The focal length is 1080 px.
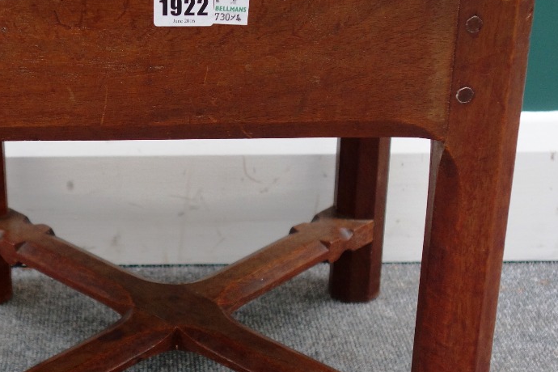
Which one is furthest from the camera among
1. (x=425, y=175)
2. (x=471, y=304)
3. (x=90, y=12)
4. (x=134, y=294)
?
(x=425, y=175)

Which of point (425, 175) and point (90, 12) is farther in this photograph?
point (425, 175)

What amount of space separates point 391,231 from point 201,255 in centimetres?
24

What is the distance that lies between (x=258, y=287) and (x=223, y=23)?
49cm

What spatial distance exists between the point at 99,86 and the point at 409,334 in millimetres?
644

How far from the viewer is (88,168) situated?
1314 millimetres

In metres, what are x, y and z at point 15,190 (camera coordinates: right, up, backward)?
(-0.33, -0.01, -1.32)

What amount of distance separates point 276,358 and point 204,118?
13.1 inches

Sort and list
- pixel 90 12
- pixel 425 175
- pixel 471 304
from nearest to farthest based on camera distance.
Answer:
pixel 90 12, pixel 471 304, pixel 425 175

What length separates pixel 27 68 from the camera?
2.34ft

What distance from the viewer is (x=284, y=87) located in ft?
2.43

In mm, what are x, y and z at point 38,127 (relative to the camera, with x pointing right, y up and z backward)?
(-165, 40, -733)

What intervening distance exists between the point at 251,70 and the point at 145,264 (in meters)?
0.69

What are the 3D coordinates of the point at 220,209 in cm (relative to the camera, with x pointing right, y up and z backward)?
(-7, -3, -136)

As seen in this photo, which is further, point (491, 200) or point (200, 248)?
point (200, 248)

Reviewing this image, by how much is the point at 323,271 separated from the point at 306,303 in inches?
3.2

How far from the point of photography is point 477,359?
0.85m

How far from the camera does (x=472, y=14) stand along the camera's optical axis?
2.42 ft

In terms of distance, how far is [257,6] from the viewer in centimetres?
71

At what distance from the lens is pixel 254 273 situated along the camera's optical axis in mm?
1170

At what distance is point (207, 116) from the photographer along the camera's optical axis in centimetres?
74

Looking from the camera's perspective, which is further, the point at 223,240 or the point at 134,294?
the point at 223,240

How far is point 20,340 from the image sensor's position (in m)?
1.20
